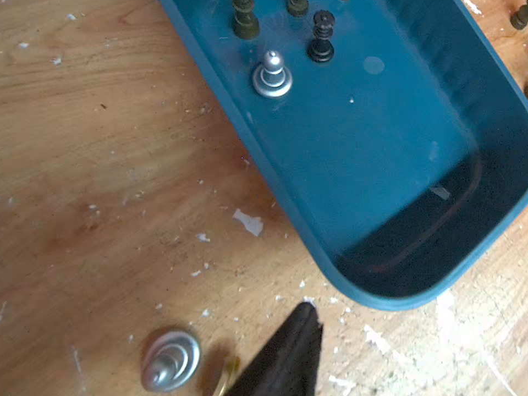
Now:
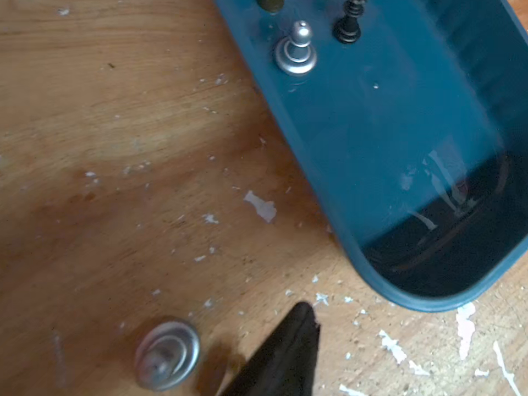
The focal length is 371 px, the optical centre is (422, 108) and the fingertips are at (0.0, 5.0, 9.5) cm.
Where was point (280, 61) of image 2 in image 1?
[258, 87]
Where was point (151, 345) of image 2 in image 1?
[157, 353]
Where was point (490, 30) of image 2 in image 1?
[455, 37]
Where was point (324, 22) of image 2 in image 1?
[299, 44]
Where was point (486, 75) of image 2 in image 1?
[457, 79]
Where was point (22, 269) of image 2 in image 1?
[41, 295]
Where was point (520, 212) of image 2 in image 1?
[490, 208]
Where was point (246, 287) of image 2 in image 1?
[239, 296]
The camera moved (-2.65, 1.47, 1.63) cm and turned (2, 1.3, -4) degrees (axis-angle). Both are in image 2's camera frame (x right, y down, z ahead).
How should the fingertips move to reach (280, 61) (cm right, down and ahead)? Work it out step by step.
Same point in image 1: (258, 87)
Lens distortion: small
Without the rotation = (258, 87) rotated by (-2, -1.3, 4) degrees = (250, 88)
Shift in x = 250 - 280 = -30 px
Pixels from centre = 250 - 422 = -172 px
Depth = (focal length × move right - pixels from centre × move ahead) / shift = (371 × (-2.65) - (-172) × 1.63) / (-30) = (-983.15 - (-280.36)) / (-30) = -702.79 / (-30) = 23.4 cm
Right of the camera ≈ -9.0 cm
Down from the camera ≈ -2.8 cm
From the fingertips = (right, down, depth) - fingertips = (-9.0, -2.8, 23.4) - (0.0, 5.0, 9.5) = (-9.0, -7.8, 13.9) cm
Between the fingers? no
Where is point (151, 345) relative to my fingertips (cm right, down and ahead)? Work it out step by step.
Same point in image 1: (157, 353)
Lens distortion: small
Without the rotation = (157, 353) rotated by (-2, -1.3, 4) degrees = (120, 356)
Shift in x = 120 - 151 = -31 px
Pixels from centre = 120 - 422 = -302 px
Depth = (focal length × move right - pixels from centre × move ahead) / shift = (371 × (-2.65) - (-302) × 1.63) / (-31) = (-983.15 - (-492.26)) / (-31) = -490.89 / (-31) = 15.8 cm
Right of the camera ≈ -11.6 cm
Down from the camera ≈ 9.5 cm
From the fingertips = (right, down, depth) - fingertips = (-11.6, 9.5, 15.8) - (0.0, 5.0, 9.5) = (-11.6, 4.5, 6.3) cm
Between the fingers? no
